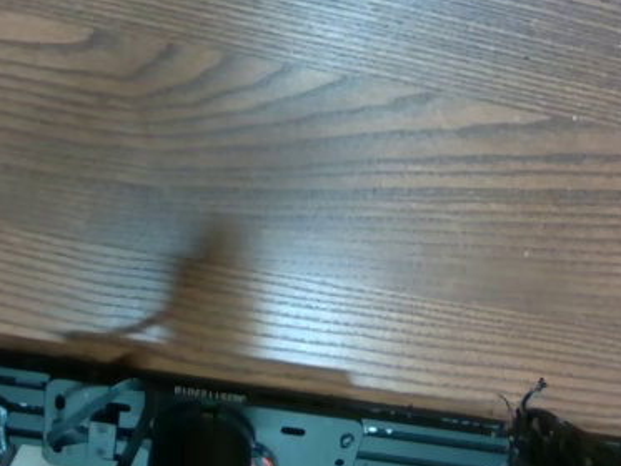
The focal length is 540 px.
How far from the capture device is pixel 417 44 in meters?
0.293

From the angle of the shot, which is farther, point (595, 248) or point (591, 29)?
point (595, 248)

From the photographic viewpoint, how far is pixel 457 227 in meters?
0.334

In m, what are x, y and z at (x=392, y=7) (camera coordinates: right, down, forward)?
(0.041, -0.116, 0.285)

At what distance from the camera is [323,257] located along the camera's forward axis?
332 mm

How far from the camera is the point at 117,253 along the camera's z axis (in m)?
0.316

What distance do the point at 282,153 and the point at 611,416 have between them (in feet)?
0.995

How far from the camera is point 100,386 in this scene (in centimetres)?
31.8

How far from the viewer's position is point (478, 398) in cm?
38.4

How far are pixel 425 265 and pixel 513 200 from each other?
6.3cm

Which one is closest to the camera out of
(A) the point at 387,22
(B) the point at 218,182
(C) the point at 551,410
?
(A) the point at 387,22

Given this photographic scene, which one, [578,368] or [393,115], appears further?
[578,368]

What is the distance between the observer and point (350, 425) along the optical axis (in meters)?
0.349

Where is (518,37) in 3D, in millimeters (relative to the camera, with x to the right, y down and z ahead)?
(109, -103, 298)

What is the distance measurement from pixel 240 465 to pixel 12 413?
0.152m

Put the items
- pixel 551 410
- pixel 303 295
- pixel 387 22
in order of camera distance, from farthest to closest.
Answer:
pixel 551 410, pixel 303 295, pixel 387 22

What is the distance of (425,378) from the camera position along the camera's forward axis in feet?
1.224

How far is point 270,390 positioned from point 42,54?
0.248 meters

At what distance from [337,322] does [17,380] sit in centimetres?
20.4

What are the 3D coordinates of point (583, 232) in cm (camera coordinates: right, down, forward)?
(16.4, 0.0, 34.5)

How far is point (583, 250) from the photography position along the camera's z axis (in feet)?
1.146

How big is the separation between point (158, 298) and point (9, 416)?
0.125 metres

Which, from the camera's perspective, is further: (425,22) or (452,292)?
(452,292)
